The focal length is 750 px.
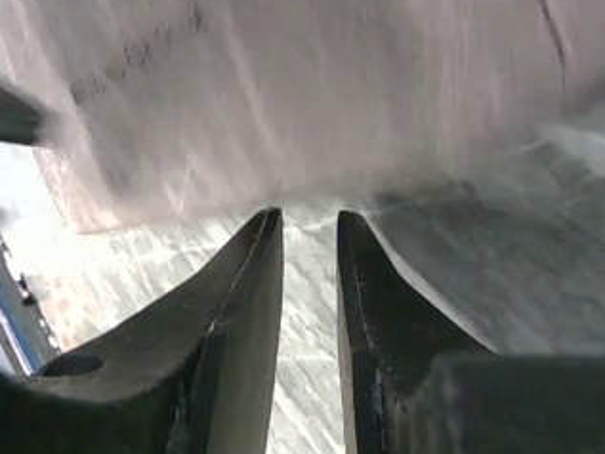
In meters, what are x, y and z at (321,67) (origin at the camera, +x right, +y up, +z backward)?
(0.003, 0.021, -0.097)

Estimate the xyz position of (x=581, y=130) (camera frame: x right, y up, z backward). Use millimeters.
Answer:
(41, 14, -109)

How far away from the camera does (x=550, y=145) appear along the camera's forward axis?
114 mm

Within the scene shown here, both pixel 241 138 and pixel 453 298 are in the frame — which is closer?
pixel 241 138

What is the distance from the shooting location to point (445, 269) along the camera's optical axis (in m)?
0.146

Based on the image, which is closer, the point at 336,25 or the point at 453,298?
the point at 336,25

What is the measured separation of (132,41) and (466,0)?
74 millimetres

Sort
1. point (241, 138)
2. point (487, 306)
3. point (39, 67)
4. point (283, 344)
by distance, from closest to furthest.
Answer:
point (241, 138), point (487, 306), point (39, 67), point (283, 344)

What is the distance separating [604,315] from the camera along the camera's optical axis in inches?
4.73

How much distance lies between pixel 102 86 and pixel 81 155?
29 mm

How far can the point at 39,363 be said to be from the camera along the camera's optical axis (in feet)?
1.511

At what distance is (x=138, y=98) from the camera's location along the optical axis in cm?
14.2

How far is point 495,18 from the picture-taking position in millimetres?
82

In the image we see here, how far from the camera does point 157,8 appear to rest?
0.405 ft

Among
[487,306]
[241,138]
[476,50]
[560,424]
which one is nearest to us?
[560,424]

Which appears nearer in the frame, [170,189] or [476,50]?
[476,50]

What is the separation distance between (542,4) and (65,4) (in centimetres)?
10.5

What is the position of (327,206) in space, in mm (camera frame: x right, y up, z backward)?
(6, 5, -169)

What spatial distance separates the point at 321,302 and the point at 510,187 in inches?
2.87

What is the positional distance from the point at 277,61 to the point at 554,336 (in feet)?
0.224

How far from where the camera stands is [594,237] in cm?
11.5

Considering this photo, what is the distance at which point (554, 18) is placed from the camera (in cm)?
8.4
